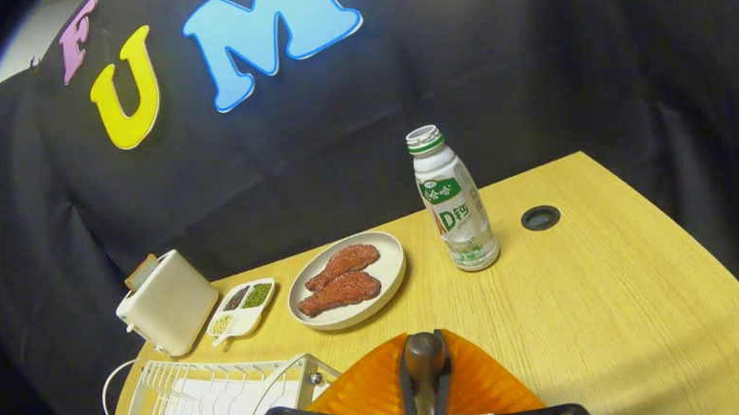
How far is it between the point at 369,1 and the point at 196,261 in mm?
802

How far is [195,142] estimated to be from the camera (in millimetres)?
601

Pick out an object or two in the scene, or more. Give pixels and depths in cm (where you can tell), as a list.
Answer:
- white wire rack [208, 413]
- small divided dish [241, 306]: 54.5 cm
- orange ribbed plate [481, 386]
- spoon [424, 355]
- drink bottle [455, 199]: 29.3 cm
- white toaster [167, 302]: 50.4 cm

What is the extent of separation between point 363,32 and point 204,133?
0.40 m

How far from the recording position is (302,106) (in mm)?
534

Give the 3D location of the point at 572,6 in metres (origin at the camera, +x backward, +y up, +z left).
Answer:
(-0.352, 0.419, -0.331)

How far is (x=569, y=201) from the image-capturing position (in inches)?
14.40

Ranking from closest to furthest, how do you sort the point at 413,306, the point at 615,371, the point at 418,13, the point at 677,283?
the point at 615,371 → the point at 677,283 → the point at 413,306 → the point at 418,13

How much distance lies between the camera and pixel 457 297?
0.33m

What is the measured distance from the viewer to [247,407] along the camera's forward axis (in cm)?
29.7

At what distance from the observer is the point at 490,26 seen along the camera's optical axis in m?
0.41

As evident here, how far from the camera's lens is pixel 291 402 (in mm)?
280

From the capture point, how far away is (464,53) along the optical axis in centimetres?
44.0

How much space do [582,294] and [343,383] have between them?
24.8 centimetres

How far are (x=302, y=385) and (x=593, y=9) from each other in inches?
29.23

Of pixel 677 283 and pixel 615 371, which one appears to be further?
pixel 677 283

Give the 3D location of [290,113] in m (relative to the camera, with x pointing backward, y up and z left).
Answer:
(-0.544, 0.196, 0.151)

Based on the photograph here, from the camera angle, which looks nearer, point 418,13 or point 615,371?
point 615,371
